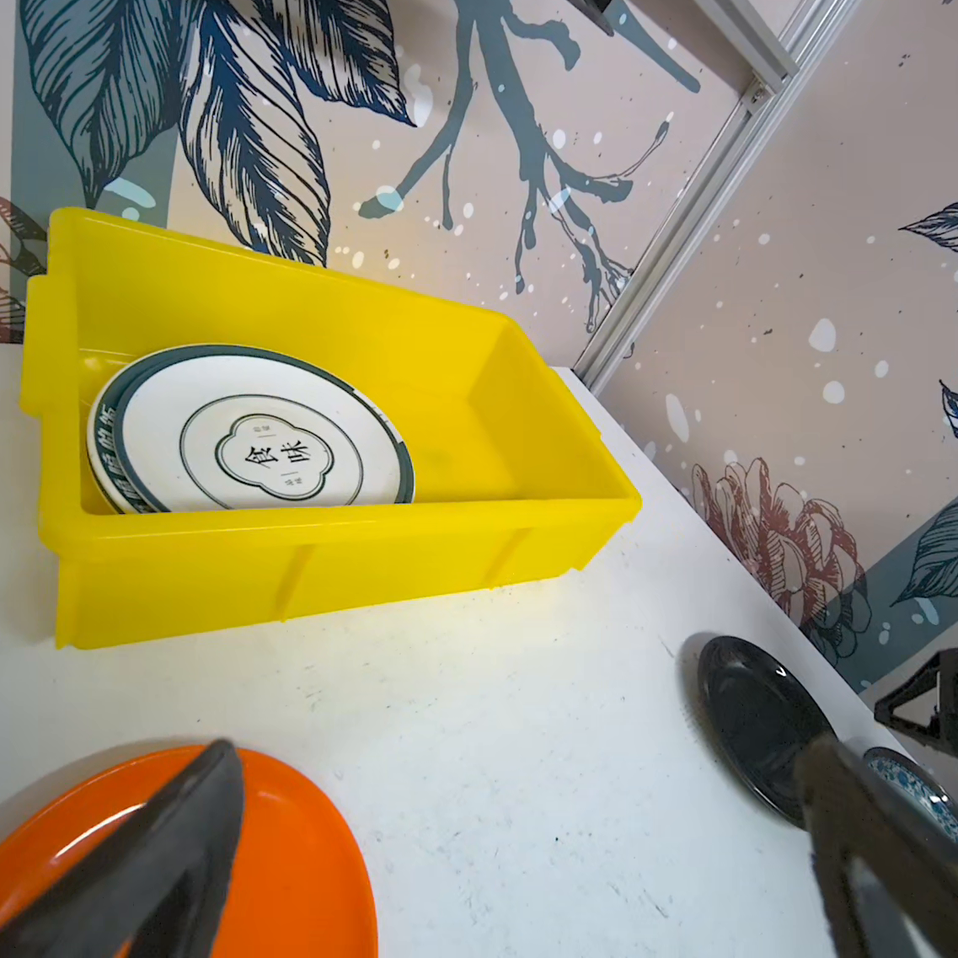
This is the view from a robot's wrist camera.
Q1. Check whether the orange plate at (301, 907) sits less than 100 mm away from the jaw tips.
1: Yes
2: No
A1. 2

